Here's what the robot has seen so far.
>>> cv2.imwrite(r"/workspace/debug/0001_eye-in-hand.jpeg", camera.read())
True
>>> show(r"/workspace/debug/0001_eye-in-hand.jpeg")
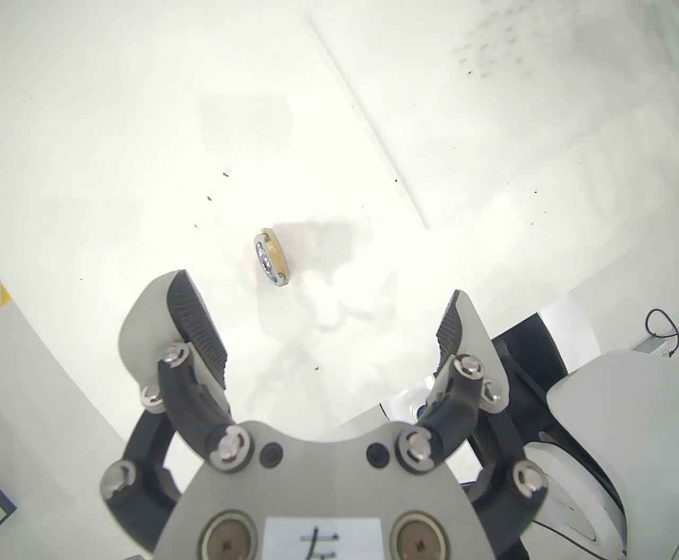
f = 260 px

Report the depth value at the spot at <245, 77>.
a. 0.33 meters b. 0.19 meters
b
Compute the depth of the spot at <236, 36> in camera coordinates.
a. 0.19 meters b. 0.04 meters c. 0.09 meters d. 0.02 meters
a
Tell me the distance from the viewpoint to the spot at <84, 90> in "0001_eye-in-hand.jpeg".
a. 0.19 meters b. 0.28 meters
a
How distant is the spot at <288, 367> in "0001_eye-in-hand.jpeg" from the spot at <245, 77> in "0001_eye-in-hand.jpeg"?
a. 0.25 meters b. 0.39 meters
a
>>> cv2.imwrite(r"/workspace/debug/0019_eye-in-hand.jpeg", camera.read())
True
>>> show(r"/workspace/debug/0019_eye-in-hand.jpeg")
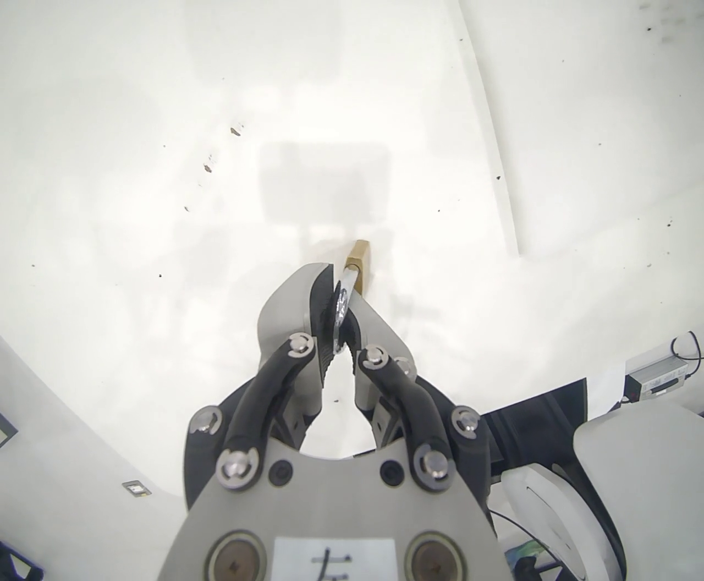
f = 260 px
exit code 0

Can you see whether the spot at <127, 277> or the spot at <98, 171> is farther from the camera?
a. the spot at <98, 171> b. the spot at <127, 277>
b
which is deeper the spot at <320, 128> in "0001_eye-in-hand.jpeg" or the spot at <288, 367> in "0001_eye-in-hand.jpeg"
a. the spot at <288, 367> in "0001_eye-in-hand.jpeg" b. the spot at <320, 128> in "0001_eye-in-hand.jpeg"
a
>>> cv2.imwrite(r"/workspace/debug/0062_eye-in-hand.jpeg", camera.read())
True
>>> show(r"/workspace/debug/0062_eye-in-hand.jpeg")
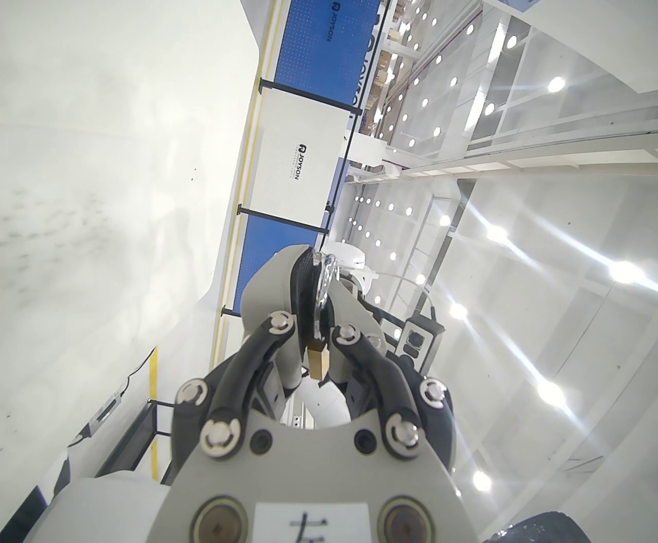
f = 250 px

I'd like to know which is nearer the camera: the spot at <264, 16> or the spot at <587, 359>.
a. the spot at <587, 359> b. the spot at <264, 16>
b
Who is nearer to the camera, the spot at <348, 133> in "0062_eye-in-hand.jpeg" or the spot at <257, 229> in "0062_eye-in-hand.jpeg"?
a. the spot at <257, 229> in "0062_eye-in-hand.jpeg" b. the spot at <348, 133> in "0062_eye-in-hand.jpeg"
b
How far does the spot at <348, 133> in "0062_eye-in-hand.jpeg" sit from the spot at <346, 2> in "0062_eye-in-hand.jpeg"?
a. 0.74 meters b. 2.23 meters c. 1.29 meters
c
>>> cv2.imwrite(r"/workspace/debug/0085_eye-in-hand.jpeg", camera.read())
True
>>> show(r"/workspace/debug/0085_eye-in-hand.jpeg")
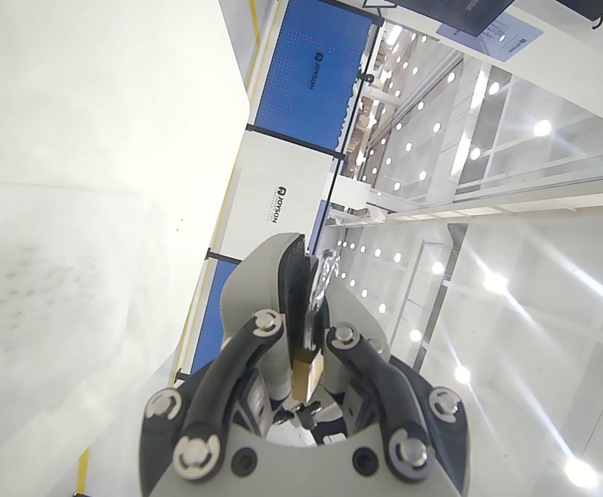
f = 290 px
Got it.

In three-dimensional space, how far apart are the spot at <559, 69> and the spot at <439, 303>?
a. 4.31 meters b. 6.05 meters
b
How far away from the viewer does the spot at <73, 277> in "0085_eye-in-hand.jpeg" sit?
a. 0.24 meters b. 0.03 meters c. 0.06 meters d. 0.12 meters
a
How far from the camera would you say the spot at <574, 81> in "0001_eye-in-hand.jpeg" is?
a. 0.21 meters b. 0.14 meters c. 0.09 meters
a
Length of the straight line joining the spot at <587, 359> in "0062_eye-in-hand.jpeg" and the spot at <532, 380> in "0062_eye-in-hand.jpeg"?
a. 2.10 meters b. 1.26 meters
b
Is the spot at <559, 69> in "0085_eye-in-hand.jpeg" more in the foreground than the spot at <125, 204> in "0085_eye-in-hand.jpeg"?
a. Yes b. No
b
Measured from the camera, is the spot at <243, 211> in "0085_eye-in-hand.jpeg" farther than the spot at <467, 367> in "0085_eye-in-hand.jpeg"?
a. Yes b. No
b
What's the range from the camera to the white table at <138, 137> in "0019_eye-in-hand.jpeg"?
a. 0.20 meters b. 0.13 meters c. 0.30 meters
b
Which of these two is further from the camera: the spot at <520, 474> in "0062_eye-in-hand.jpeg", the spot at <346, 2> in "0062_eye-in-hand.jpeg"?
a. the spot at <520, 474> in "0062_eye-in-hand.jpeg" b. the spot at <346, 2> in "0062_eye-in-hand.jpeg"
a
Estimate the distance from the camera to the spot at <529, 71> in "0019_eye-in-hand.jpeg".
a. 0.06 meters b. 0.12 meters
b
